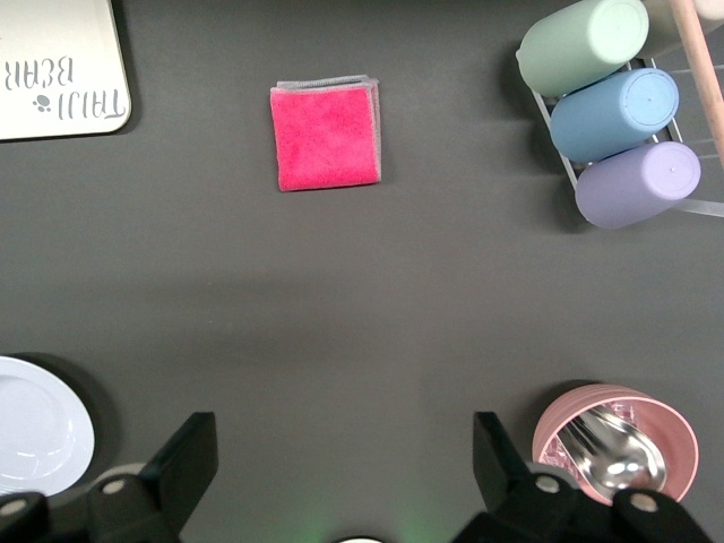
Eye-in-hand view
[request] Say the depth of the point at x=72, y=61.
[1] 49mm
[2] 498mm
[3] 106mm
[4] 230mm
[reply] 2
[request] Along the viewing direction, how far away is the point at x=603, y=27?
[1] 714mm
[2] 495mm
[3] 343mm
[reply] 3
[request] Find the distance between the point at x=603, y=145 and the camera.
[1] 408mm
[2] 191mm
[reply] 1
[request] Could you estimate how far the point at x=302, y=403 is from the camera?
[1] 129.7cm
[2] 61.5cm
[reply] 2
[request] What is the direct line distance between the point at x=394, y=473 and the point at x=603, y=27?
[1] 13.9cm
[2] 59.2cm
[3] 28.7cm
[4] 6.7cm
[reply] 2
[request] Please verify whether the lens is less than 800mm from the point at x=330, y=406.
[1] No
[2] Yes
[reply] 2
